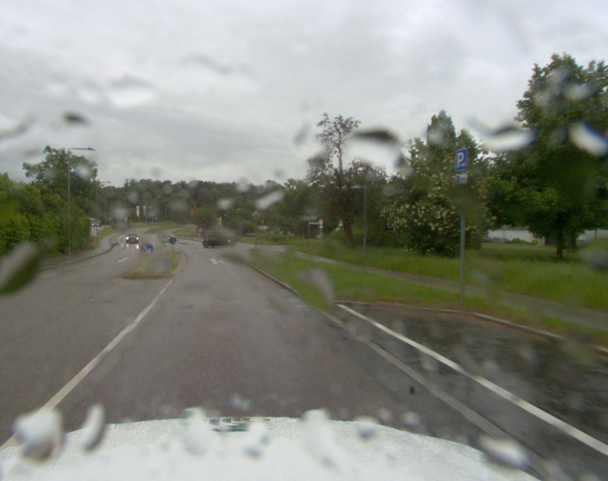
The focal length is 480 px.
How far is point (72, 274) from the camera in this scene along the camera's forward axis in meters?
20.3

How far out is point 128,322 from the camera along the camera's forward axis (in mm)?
8747

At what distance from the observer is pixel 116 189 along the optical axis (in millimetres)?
18340

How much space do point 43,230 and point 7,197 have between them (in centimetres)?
289

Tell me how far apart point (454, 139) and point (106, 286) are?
87.2ft

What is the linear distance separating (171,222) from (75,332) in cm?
1199

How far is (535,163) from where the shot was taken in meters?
22.6

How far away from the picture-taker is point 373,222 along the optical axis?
30898 mm

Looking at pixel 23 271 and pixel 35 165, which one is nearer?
pixel 23 271

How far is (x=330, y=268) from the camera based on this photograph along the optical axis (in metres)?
17.8

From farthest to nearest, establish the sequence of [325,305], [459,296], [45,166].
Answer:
1. [45,166]
2. [325,305]
3. [459,296]

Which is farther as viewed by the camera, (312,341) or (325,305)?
(325,305)

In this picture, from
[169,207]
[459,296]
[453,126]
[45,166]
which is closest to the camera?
[459,296]

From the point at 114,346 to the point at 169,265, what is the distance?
17.7m

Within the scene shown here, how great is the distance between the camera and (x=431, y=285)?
12.8m

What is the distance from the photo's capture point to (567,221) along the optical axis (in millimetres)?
26262

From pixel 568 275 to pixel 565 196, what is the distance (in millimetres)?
8796

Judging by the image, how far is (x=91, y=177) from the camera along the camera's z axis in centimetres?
6417

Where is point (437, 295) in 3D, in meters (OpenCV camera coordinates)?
(2.77, 1.17, 10.95)

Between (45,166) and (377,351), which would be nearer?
(377,351)

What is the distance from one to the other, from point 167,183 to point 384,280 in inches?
406

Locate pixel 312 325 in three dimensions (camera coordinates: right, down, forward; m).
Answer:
(0.08, 1.49, 8.64)

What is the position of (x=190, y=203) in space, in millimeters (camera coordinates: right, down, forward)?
(-4853, -1541, 19372)
